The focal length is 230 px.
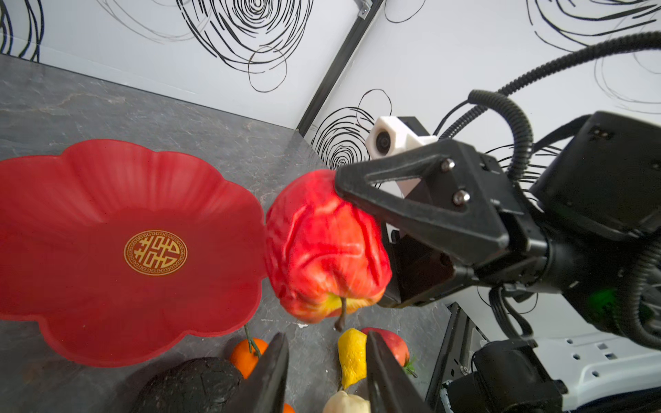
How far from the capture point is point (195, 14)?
470 mm

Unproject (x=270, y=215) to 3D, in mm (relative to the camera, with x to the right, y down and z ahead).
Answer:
(-30, 3, 117)

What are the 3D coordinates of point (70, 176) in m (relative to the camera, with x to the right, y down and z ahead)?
(-0.263, -0.032, 0.235)

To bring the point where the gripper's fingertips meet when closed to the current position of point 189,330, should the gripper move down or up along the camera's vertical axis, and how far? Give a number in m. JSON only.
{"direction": "down", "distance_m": 0.043}

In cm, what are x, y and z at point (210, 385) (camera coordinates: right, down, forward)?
(-8.9, 12.3, 17.3)

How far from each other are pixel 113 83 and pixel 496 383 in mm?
754

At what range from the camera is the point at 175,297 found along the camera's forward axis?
0.810ft

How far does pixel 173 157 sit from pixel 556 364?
0.548m

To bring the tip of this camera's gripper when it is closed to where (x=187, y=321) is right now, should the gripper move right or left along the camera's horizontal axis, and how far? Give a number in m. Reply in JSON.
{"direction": "left", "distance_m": 0.135}

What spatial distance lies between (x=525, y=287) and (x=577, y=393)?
226 millimetres

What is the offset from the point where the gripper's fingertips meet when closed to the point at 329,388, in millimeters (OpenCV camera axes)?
(2, 152, 186)

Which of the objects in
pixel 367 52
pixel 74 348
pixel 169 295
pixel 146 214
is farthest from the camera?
pixel 367 52

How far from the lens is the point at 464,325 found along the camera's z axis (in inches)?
22.58

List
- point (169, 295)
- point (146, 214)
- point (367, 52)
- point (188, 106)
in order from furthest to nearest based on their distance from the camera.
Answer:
point (367, 52), point (188, 106), point (146, 214), point (169, 295)

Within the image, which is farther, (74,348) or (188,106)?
(188,106)

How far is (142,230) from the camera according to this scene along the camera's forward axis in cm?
27.3

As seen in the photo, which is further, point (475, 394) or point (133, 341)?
point (475, 394)

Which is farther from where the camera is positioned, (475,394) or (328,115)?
(328,115)

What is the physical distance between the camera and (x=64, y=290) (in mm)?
193

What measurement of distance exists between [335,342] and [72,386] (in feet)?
0.851

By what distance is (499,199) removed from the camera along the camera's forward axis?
0.393ft

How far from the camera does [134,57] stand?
1.482 ft

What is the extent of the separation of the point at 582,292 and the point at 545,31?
59.1 cm

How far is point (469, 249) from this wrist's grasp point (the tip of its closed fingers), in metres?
0.078

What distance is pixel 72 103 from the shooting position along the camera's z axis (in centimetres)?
34.1

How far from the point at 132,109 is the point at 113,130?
7.5cm

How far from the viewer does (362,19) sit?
0.700 m
